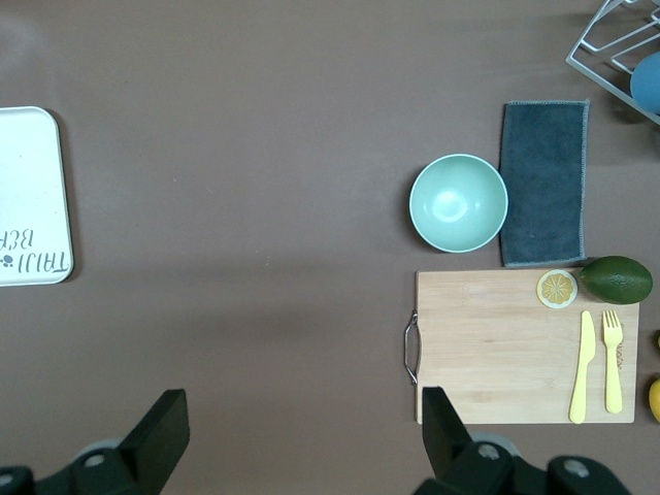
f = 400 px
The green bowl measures 13 centimetres across.
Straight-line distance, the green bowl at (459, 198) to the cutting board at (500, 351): 24 centimetres.
